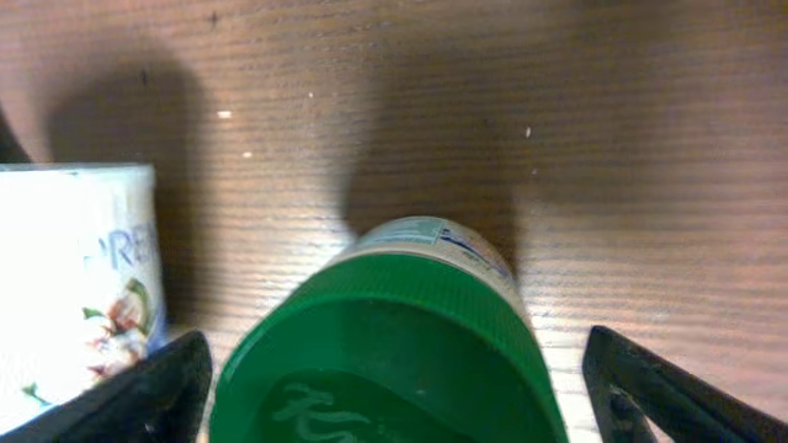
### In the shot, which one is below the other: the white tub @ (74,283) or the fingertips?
The fingertips

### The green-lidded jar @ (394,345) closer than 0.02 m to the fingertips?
No

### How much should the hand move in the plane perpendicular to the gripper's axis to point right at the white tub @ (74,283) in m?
0.090 m left / 0.008 m up

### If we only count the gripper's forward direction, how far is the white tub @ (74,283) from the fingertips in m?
0.023 m

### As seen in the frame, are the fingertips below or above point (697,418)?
Above

